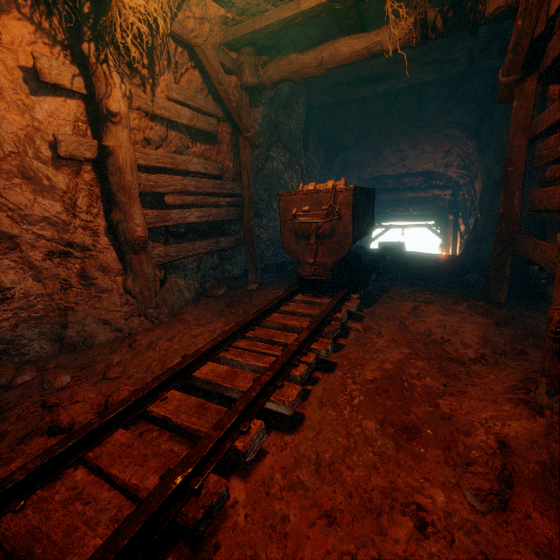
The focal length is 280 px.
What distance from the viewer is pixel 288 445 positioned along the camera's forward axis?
1805 millimetres

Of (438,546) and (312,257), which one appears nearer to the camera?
(438,546)

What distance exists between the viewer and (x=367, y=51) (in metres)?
4.17

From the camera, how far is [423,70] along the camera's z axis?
6395mm

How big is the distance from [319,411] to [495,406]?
3.93 feet

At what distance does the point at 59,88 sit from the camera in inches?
118

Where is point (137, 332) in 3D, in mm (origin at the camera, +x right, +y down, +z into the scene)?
(-1791, 667, 3527)

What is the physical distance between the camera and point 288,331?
3135 millimetres

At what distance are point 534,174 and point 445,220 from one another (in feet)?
33.0

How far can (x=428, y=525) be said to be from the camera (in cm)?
132

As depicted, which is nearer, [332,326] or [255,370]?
[255,370]

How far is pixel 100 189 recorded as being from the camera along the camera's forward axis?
3.38 metres

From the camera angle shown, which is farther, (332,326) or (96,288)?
(96,288)

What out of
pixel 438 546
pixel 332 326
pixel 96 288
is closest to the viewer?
pixel 438 546

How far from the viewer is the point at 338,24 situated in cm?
491

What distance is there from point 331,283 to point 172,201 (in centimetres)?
277

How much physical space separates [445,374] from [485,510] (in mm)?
1289

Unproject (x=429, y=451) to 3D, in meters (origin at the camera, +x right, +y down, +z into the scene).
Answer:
(0.90, 1.03, 1.69)

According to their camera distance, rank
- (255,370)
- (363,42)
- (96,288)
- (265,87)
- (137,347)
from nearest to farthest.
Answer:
(255,370), (137,347), (96,288), (363,42), (265,87)

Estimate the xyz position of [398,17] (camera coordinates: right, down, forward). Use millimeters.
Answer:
(2041, -4527, 4820)

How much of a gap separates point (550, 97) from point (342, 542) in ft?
16.4

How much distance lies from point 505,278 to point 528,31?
2.79 metres

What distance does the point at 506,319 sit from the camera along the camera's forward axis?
3.34m
